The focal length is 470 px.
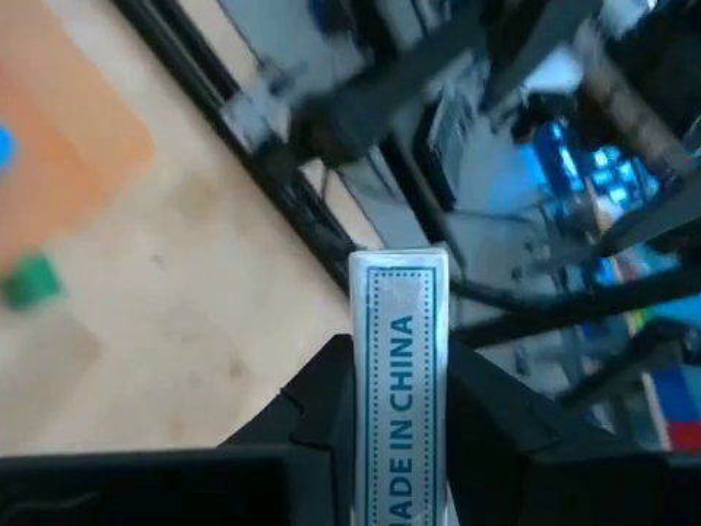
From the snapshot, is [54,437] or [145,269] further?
[145,269]

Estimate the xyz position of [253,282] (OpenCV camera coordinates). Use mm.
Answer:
(-107, 22, 522)

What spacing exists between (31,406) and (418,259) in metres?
0.327

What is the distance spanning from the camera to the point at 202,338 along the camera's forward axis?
44.0 centimetres

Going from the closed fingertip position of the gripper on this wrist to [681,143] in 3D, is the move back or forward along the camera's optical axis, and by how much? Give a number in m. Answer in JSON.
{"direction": "forward", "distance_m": 0.114}

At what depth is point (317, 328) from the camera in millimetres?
592

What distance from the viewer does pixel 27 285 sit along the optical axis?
0.301 m

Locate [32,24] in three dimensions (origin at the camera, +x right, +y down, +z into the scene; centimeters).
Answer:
(-23.1, -17.3, 34.1)

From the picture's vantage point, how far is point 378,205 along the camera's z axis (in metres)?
0.842

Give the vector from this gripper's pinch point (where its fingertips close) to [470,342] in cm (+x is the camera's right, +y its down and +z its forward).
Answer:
(16.4, 9.5, 57.2)

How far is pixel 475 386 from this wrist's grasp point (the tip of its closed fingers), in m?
0.034

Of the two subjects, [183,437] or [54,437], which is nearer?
[54,437]

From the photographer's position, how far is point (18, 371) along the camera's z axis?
0.307 metres

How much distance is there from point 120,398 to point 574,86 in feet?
1.207

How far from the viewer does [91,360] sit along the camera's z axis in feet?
1.145

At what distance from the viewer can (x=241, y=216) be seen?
0.539m

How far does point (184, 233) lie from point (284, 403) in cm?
42.2

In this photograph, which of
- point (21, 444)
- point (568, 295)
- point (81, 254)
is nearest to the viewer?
point (21, 444)

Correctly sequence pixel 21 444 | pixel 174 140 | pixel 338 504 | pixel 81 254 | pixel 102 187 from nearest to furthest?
pixel 338 504 → pixel 21 444 → pixel 81 254 → pixel 102 187 → pixel 174 140

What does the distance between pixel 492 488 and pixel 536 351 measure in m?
4.438

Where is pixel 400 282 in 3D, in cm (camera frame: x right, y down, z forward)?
(0.9, 0.4, 8.8)

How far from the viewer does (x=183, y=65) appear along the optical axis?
514 millimetres

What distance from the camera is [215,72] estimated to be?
1.817ft

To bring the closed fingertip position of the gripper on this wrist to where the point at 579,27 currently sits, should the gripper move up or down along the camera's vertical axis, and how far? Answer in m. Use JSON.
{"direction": "up", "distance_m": 0.130}

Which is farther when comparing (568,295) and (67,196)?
(568,295)

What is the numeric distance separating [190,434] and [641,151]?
38.1cm

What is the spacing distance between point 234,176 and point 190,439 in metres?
0.293
